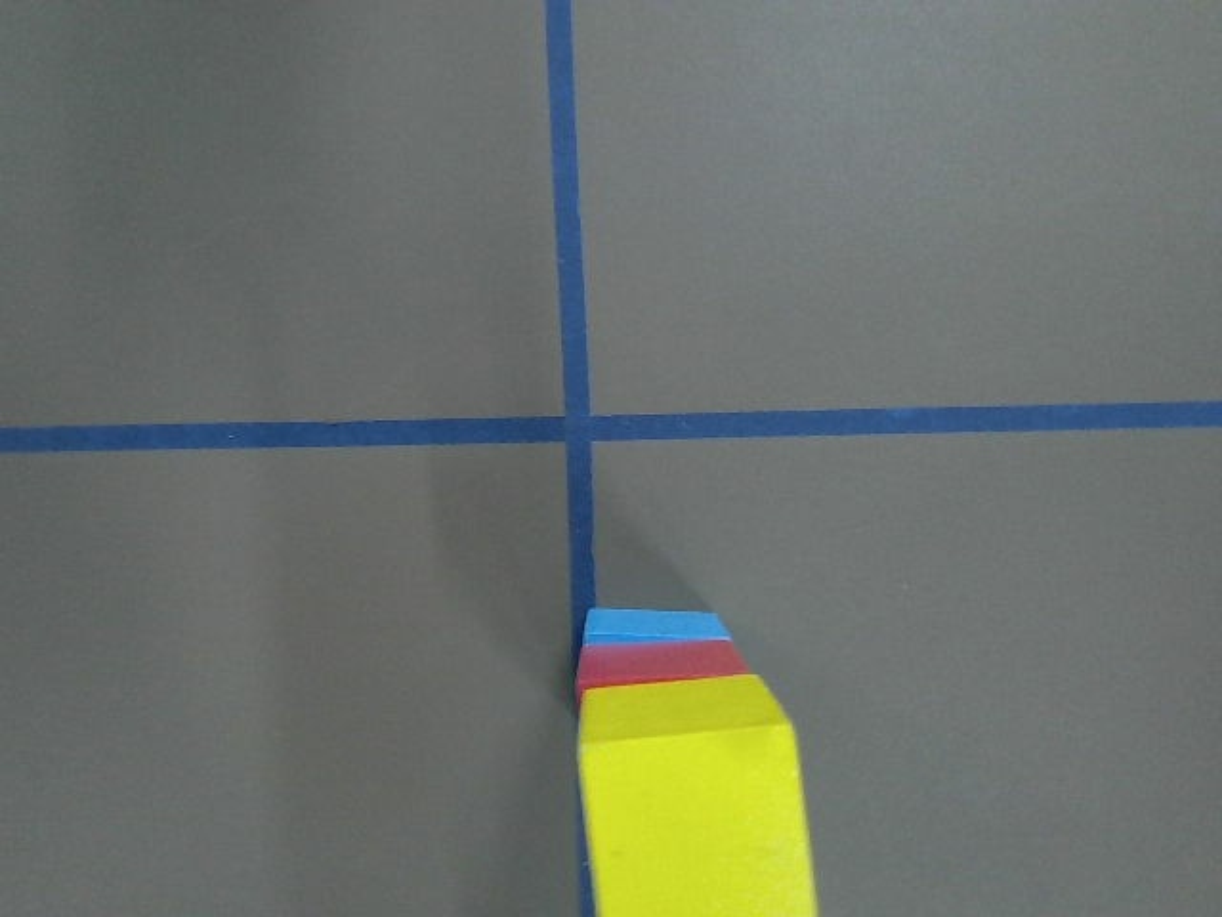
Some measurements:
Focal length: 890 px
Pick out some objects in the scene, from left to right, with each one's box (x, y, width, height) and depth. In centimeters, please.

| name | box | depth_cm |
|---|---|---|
| yellow block | [579, 674, 238, 243] | 20.4 |
| blue block | [582, 608, 149, 38] | 32.1 |

